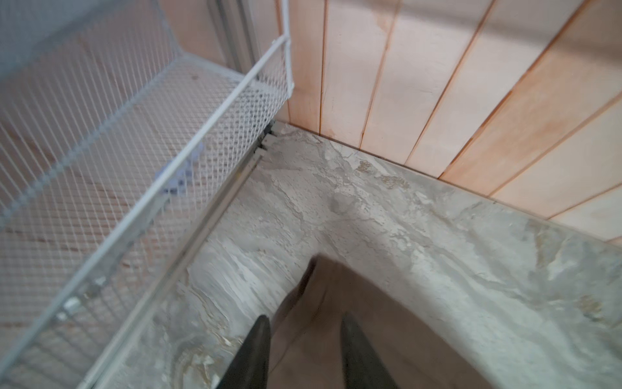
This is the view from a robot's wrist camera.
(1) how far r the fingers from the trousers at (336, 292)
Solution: Around 143 millimetres, I'd say.
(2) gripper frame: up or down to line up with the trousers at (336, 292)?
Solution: It's down.
